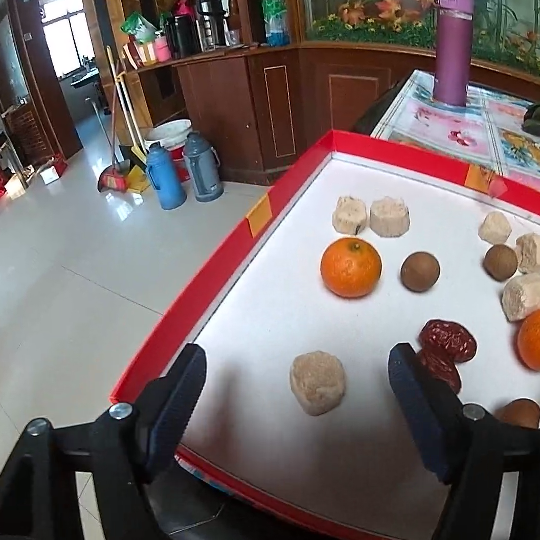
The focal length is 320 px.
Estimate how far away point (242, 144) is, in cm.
148.3
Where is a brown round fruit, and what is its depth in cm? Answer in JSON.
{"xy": [420, 269], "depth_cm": 16.1}
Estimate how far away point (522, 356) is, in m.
0.127
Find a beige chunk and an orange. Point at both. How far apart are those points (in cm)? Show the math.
Beige chunk: pixel (527, 292), depth ≈ 13.7 cm
Orange: pixel (351, 262), depth ≈ 15.4 cm
Offset across the image ≈ 10.0 cm
Depth offset = 15.4 − 13.7 = 1.7 cm
Total distance = √(offset across the image² + depth offset²) = √(10.0² + 1.7²) = 10.1 cm
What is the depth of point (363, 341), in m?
0.152
